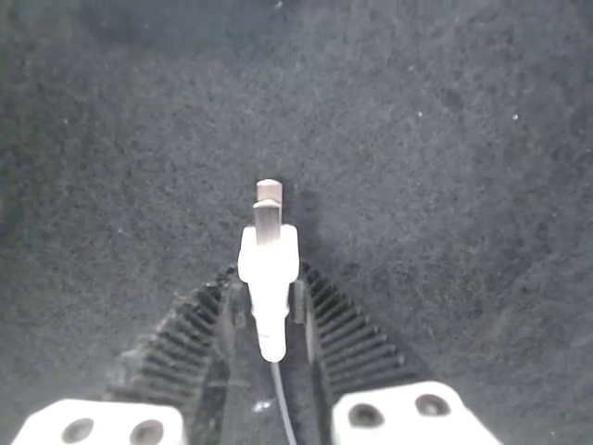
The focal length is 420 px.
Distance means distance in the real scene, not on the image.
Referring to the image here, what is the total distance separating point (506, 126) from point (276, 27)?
0.202 feet

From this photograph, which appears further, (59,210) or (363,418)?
(59,210)

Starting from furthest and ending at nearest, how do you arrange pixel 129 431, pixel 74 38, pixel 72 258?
pixel 72 258, pixel 74 38, pixel 129 431

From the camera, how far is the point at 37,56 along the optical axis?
9.9 centimetres

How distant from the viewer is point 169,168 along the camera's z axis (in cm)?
10.9

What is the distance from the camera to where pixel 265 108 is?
0.341ft

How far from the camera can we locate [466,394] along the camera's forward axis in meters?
0.139

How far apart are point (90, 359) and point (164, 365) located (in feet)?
0.201

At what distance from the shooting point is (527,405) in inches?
5.54

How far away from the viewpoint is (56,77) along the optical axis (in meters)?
0.101

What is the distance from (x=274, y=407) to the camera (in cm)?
14.0

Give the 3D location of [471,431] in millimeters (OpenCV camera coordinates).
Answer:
(30, 36, 71)

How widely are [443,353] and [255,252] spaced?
0.233ft

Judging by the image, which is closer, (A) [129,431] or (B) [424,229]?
(A) [129,431]

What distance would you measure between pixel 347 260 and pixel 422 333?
3.5 centimetres

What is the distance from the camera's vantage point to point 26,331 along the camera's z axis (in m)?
0.128

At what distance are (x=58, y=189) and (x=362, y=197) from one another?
8.0 cm

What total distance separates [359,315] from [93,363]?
8.8cm

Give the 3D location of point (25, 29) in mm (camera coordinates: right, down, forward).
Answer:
(-61, -43, 96)

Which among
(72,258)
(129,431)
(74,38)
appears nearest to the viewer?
(129,431)

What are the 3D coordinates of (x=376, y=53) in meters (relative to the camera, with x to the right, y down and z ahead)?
(0.020, -0.038, 0.099)

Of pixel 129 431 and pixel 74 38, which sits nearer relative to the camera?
pixel 129 431

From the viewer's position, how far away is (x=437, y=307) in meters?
0.126
